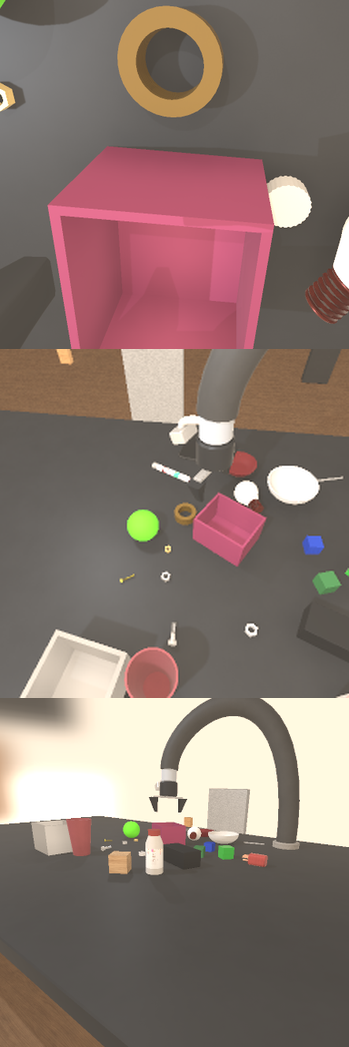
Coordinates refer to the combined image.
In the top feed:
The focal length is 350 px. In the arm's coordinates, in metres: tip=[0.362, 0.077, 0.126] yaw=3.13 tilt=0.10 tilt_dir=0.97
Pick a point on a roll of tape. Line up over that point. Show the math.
Roll of tape: at (139, 71)
Going straight down, the gripper lands at: (222, 151)
Gap right in the picture ≈ -0.041 m
Gap up in the picture ≈ 0.045 m
Picture right, in the arm's axes = (cos(yaw), sin(yaw)) = (cos(3.13), sin(3.13)) = (-1.000, 0.012)
Picture up, in the arm's axes = (-sin(yaw), cos(yaw)) = (-0.012, -1.000)
Move = gap right × picture right + gap up × picture up = -0.041 × (-1.000, 0.012) + 0.045 × (-0.012, -1.000) = (0.040, -0.045) m
Target = tip + move = (0.362, 0.077) + (0.040, -0.045) = (0.402, 0.032) m
Distance to move = √(0.040² + (-0.045)²) = 0.060 m
Lined up before the move (within 0.02 m)? 0.060 ≥ 0.02, so no
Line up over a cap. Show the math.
Cap: at (288, 201)
Going straight down, the gripper lands at: (222, 151)
Gap right in the picture ≈ 0.039 m
Gap up in the picture ≈ -0.024 m
Picture right, in the arm's axes = (cos(yaw), sin(yaw)) = (cos(3.13), sin(3.13)) = (-1.000, 0.012)
Picture up, in the arm's axes = (-sin(yaw), cos(yaw)) = (-0.012, -1.000)
Move = gap right × picture right + gap up × picture up = 0.039 × (-1.000, 0.012) + (-0.024) × (-0.012, -1.000) = (-0.039, 0.024) m
Target = tip + move = (0.362, 0.077) + (-0.039, 0.024) = (0.323, 0.101) m
Distance to move = √((-0.039)² + 0.024²) = 0.046 m
Lined up before the move (within 0.02 m)? 0.046 ≥ 0.02, so no
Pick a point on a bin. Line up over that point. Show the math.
Bin: at (162, 271)
Going straight down, the gripper lands at: (222, 151)
Gap right in the picture ≈ -0.038 m
Gap up in the picture ≈ -0.087 m
Picture right, in the arm's axes = (cos(yaw), sin(yaw)) = (cos(3.13), sin(3.13)) = (-1.000, 0.012)
Picture up, in the arm's axes = (-sin(yaw), cos(yaw)) = (-0.012, -1.000)
Move = gap right × picture right + gap up × picture up = -0.038 × (-1.000, 0.012) + (-0.087) × (-0.012, -1.000) = (0.039, 0.087) m
Target = tip + move = (0.362, 0.077) + (0.039, 0.087) = (0.401, 0.164) m
Distance to move = √(0.039² + 0.087²) = 0.095 m
Lined up before the move (within 0.02 m)? 0.095 ≥ 0.02, so no
